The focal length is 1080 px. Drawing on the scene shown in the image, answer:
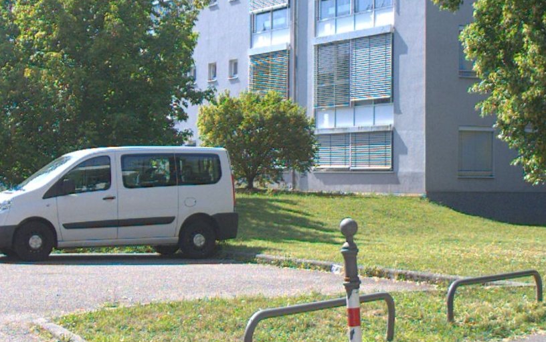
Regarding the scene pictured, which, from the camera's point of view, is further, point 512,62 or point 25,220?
point 512,62

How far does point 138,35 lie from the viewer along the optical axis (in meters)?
25.6

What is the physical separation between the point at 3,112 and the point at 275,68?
17.3 m

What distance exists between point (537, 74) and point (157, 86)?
38.6 feet

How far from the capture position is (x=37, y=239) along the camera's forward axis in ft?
59.2

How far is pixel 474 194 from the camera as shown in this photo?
116 ft

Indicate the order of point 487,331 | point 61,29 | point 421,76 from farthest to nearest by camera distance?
point 421,76 > point 61,29 > point 487,331

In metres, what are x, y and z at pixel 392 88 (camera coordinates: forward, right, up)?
(35.74, 3.92, 2.59)

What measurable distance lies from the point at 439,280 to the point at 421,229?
515 inches

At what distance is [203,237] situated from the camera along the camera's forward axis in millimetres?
19422

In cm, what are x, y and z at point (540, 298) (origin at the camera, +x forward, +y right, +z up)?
(1149, 280, -126)

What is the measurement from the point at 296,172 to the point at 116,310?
1200 inches

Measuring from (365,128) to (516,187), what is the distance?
5253 millimetres

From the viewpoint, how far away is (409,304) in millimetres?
10472

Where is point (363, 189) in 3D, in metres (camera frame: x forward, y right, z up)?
(37.07, 3.09, -0.60)

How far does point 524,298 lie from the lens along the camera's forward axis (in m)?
11.4

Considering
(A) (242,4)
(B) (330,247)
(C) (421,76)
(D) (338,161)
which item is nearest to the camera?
(B) (330,247)

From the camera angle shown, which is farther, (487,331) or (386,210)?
(386,210)

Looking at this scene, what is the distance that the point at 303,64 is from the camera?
40012mm

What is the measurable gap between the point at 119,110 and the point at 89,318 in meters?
17.7

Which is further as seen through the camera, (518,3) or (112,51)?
(112,51)

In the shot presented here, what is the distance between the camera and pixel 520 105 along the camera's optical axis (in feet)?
60.9

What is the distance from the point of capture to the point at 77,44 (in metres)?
27.0
